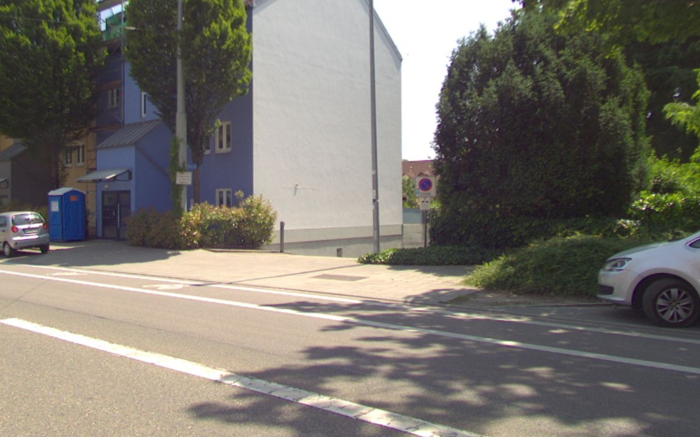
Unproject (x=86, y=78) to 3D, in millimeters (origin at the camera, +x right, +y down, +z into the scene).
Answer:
(-11976, -6213, 25995)

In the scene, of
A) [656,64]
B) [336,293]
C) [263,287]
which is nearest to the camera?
[336,293]

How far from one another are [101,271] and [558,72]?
41.7ft

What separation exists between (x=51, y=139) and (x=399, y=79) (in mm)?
18107

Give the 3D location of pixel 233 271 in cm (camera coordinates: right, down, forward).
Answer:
(-293, 131, 1497)

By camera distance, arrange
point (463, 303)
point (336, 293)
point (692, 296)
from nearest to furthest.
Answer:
point (692, 296) → point (463, 303) → point (336, 293)

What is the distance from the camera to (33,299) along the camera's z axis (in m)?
9.37

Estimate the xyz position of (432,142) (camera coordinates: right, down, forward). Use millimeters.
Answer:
(2189, -2008, 16692)

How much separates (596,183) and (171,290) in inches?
412

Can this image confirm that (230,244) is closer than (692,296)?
No

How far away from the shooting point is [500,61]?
15816 mm

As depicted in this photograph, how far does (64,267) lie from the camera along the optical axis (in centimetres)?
1702

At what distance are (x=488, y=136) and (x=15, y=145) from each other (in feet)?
93.3

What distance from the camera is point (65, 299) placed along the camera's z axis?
31.1 ft

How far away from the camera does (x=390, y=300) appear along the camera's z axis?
10.6 metres

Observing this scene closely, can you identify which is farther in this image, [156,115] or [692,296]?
[156,115]

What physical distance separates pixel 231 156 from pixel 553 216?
12.4 meters

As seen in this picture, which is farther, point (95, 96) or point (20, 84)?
point (95, 96)

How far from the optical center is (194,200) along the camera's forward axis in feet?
72.8

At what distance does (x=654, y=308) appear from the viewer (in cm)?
841

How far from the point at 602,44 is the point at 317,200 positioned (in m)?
15.6

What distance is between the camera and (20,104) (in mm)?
24830

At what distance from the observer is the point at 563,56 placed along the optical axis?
51.7 feet
